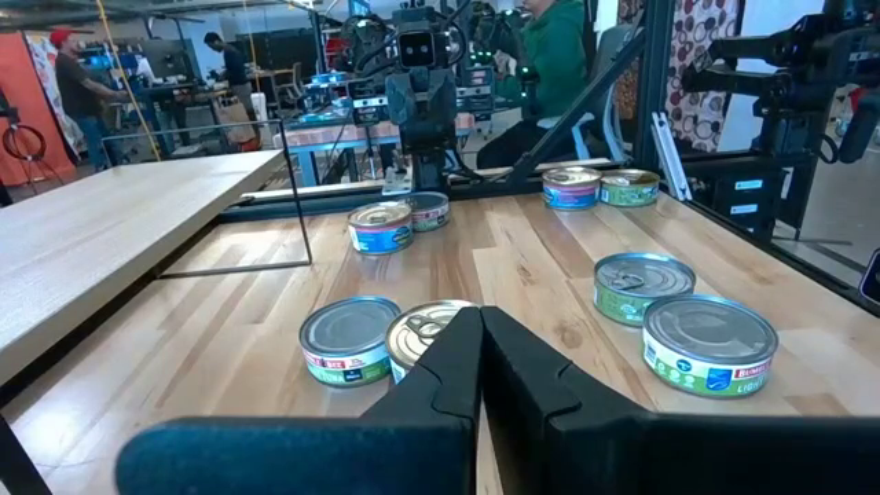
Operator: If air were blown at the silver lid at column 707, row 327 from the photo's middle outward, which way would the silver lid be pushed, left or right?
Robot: Right.
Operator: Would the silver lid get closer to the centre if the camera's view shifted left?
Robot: No.
